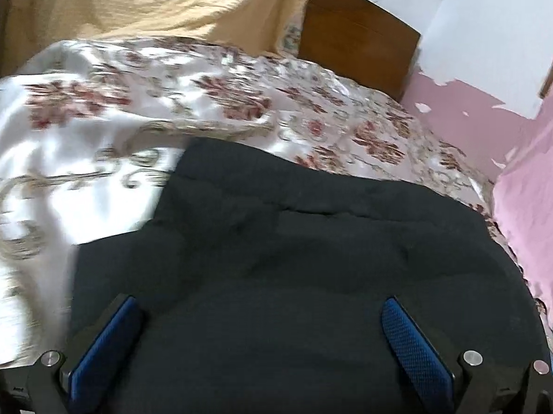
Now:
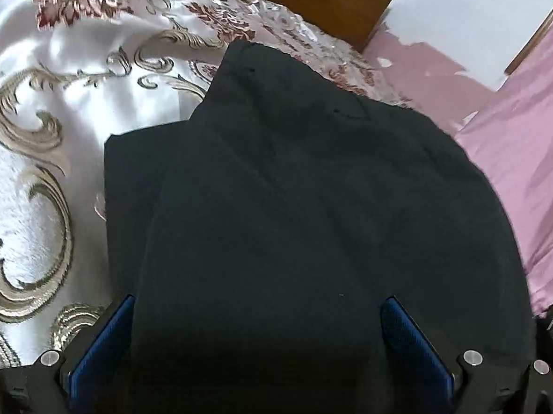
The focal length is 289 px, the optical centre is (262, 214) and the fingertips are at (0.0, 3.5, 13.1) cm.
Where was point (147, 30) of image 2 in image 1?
[133, 125]
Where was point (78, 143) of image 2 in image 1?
[55, 248]
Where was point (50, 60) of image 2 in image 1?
[44, 163]
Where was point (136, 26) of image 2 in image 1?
[122, 122]
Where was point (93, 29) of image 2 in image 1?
[82, 129]
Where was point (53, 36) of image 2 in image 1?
[47, 138]
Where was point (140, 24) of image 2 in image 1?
[126, 119]
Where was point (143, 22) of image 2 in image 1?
[129, 117]
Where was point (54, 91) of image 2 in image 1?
[42, 196]
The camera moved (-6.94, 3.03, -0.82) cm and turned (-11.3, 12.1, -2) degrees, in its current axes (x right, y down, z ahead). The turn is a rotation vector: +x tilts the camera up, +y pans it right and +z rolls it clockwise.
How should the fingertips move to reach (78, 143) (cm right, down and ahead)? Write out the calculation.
Match in image 1: (55, 248)
Lens distortion: too large to triangulate
Depth ≈ 13.9 cm
Right of the camera ≈ -10.6 cm
Down from the camera ≈ -4.1 cm
From the fingertips = (right, down, depth) − fingertips = (-10.6, -4.1, 13.9) − (0.0, 3.5, 13.1) = (-10.6, -7.6, 0.8) cm
Between the fingers? no
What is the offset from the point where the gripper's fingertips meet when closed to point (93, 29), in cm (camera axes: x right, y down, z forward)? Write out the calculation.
Match in image 1: (82, 129)
Lens distortion: significant, but it mostly cancels in the depth
With the camera's turn undone = (82, 129) rotated by (11.3, -12.1, 2) degrees = (-37, 28)
Parallax in x = -37 − 93 = -130 px
Pixels from centre = -37 − 262 = -299 px
Depth = (focal length × move right − pixels from centre × move ahead) / parallax = (289 × (-6.94) − (-299) × (-0.82)) / (-130) = (-2005.66 − 245.18) / (-130) = -2250.84 / (-130) = 17.3 cm
Right of the camera ≈ -14.1 cm
Down from the camera ≈ -15.5 cm
From the fingertips = (right, down, depth) − fingertips = (-14.1, -15.5, 17.3) − (0.0, 3.5, 13.1) = (-14.1, -19.0, 4.2) cm
Between the fingers? no
